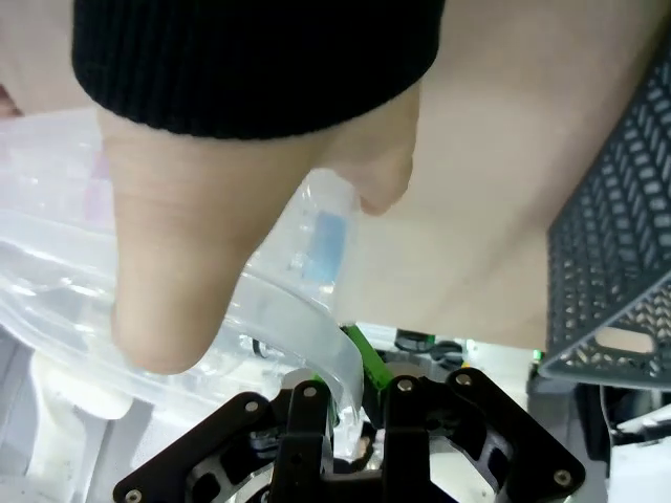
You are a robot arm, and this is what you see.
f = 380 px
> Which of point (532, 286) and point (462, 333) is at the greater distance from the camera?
Point (462, 333).
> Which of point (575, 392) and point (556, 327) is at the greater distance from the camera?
Point (575, 392).
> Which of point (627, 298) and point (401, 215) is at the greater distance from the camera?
Point (401, 215).
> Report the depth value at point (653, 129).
15 cm.
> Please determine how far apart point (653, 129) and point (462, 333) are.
40 cm.
